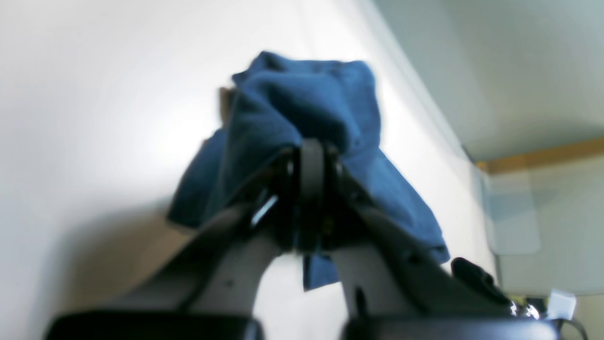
Estimate depth: the point at (439,273). Use mm. A rough figure will do.
Approximately 59 mm
Estimate depth: the point at (38,205). Use mm. A rough figure will do.
Approximately 160 mm
Estimate depth: the point at (308,225). Use mm. A rough figure will do.
Approximately 99 mm
Estimate depth: the point at (174,64). Use mm. A rough figure will do.
Approximately 240 mm
